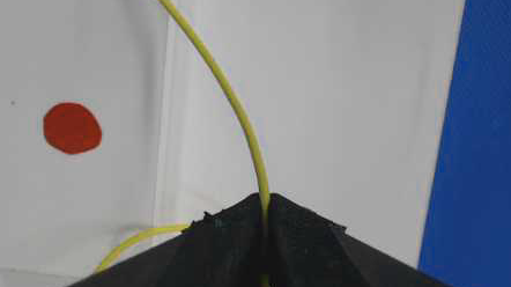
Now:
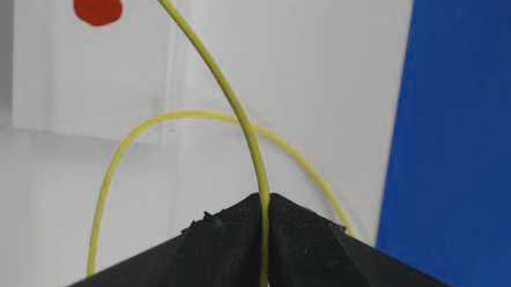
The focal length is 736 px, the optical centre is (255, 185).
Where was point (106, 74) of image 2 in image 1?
[84, 207]
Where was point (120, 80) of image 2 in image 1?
[101, 213]
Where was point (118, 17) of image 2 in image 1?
[97, 144]
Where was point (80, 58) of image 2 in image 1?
[53, 189]
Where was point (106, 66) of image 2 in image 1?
[84, 198]
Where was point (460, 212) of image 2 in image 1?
out of view
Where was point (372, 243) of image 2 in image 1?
out of view
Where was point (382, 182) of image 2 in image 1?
out of view
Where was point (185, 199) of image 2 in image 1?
out of view
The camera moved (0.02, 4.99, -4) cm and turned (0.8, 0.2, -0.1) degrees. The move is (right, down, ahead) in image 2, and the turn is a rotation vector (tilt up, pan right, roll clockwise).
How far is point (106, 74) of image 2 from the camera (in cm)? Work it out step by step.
Same point in image 1: (84, 207)
Lens distortion: small
Without the rotation = (84, 207) rotated by (-0.8, -0.2, 0.1) degrees = (81, 217)
Shift in y = 217 - 74 = 143 px
Pixels from centre = 217 - 185 = 32 px
Depth = (focal length * move down - pixels from centre * move ahead) / shift = (736 * 4.99 - 32 * (-4)) / 143 = (3672.64 - (-128)) / 143 = 3800.64 / 143 = 26.6 cm
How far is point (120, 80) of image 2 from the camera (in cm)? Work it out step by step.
Same point in image 1: (101, 213)
Lens distortion: small
Without the rotation = (101, 213) rotated by (-0.8, -0.2, 0.1) degrees = (98, 223)
Shift in y = 223 - 80 = 143 px
Pixels from centre = 223 - 185 = 38 px
Depth = (focal length * move down - pixels from centre * move ahead) / shift = (736 * 4.99 - 38 * (-4)) / 143 = (3672.64 - (-152)) / 143 = 3824.64 / 143 = 26.7 cm
